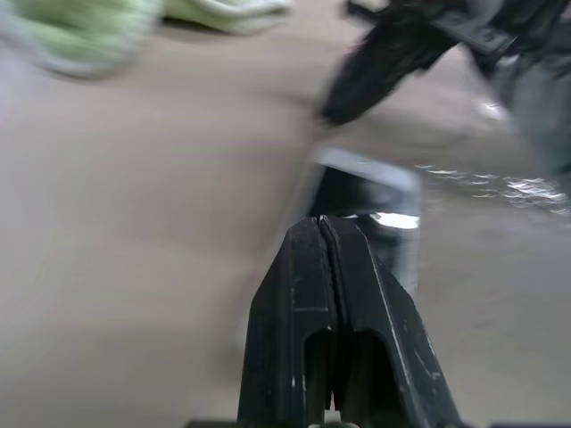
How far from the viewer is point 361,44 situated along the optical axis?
8.12 inches

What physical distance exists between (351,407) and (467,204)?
0.168 meters

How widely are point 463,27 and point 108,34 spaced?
0.239m

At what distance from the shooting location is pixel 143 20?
0.268 meters

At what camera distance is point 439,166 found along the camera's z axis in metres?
0.221

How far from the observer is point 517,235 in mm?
186

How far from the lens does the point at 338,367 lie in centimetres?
6.3

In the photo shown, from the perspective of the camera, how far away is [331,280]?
0.220ft

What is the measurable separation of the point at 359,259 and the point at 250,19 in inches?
12.84

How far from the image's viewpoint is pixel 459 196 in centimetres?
20.3

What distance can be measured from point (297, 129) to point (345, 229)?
0.525ft

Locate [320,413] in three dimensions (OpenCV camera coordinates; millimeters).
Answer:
(6, 35, 62)

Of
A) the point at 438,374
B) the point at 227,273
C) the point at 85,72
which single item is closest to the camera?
the point at 438,374

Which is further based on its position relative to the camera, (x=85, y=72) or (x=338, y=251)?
(x=85, y=72)

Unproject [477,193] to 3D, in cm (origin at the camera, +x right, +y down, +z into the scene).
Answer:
(11.4, -1.3, 20.7)

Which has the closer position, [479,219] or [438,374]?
[438,374]

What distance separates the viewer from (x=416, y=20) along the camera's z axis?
0.188 meters
